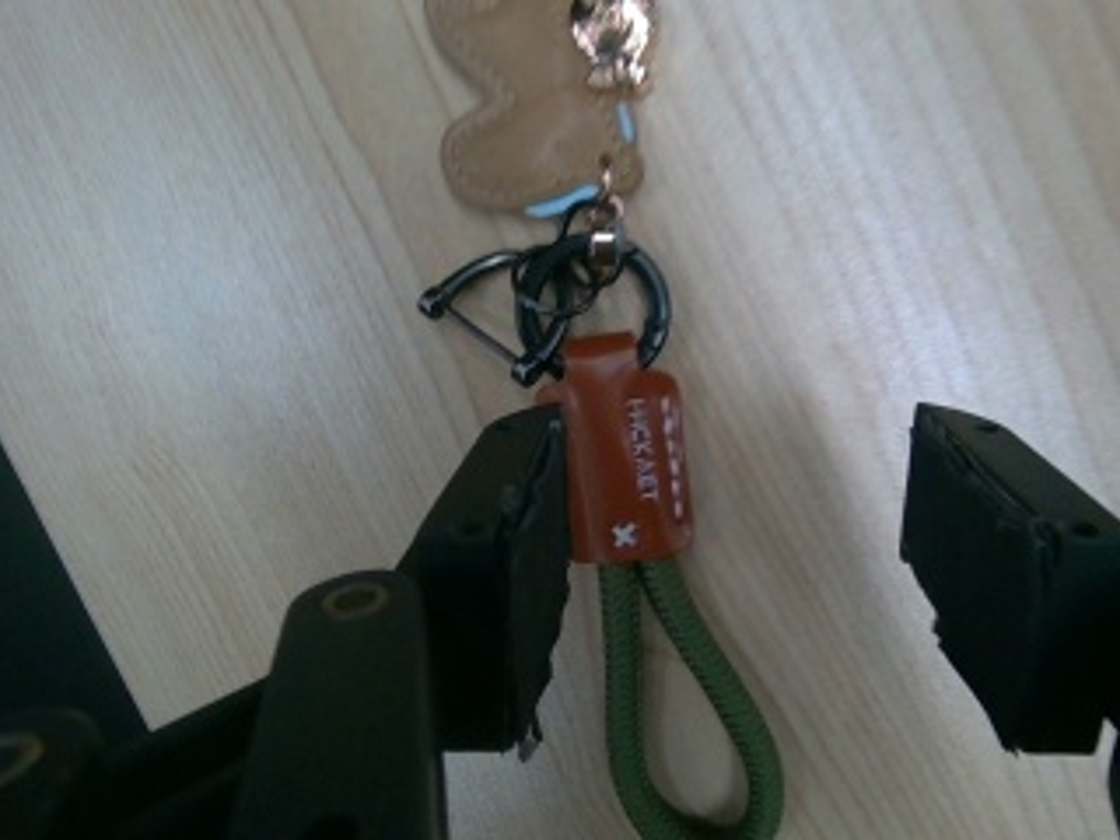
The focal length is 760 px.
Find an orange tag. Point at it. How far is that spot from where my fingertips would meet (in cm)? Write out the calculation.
Where the fingertips would meet: at (734, 463), depth ≈ 11.2 cm
Orange tag: at (621, 397), depth ≈ 13.2 cm
Ahead = object depth − fingertip depth = 13.2 − 11.2 = 2.0 cm
Right of the fingertips ≈ -1.8 cm
Down from the fingertips ≈ -1.0 cm
Distance = √(ahead² + right² + down²) = √(2.0² + (-1.8)² + (-1.0)²) = 2.9 cm
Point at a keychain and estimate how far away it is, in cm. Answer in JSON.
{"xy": [631, 512], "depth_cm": 13.2}
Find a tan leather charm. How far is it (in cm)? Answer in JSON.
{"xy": [530, 148], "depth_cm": 13.6}
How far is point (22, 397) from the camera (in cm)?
14.7
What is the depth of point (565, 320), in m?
0.135
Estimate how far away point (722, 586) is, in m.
0.146
